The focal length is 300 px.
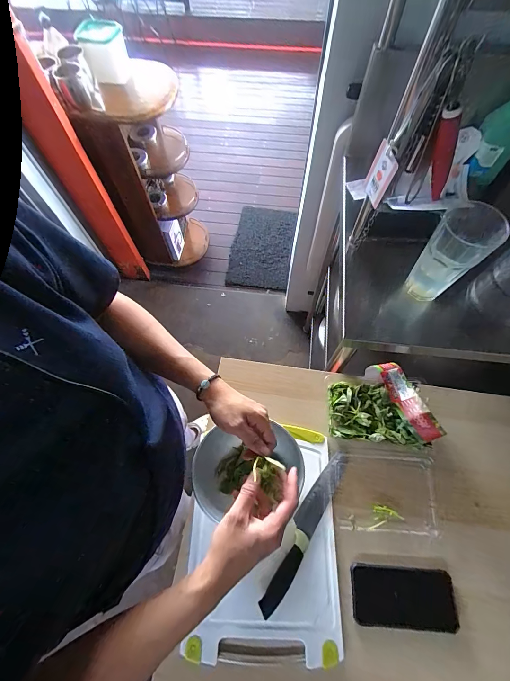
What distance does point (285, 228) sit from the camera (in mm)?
1890

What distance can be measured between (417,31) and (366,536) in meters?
1.004

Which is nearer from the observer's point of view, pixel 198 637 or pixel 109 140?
pixel 198 637

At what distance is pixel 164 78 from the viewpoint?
1.115 m

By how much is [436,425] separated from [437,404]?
0.117 m

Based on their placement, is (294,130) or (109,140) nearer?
(109,140)

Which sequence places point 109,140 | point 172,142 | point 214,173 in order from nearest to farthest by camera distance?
point 109,140 → point 172,142 → point 214,173

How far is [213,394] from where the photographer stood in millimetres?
413

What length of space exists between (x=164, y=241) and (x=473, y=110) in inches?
51.91

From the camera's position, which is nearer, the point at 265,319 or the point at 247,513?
the point at 247,513

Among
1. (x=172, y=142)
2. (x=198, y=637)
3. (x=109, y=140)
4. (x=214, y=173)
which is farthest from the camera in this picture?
(x=214, y=173)

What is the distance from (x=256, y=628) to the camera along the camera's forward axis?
48.3 cm

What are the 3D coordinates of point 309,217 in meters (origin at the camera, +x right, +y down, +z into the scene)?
(0.199, -0.453, 1.121)

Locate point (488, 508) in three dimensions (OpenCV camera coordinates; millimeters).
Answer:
(434, 313, 567)

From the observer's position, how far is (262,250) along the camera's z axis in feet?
5.958

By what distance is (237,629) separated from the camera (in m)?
0.483

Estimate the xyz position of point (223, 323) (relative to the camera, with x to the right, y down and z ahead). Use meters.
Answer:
(-0.164, -0.088, 1.590)

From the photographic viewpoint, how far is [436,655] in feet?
1.567

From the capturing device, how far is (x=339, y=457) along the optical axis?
583 millimetres

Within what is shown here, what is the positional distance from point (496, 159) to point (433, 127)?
375mm

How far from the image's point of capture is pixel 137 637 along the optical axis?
297 millimetres

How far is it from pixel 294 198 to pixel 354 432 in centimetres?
185.0

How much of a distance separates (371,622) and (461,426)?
390mm
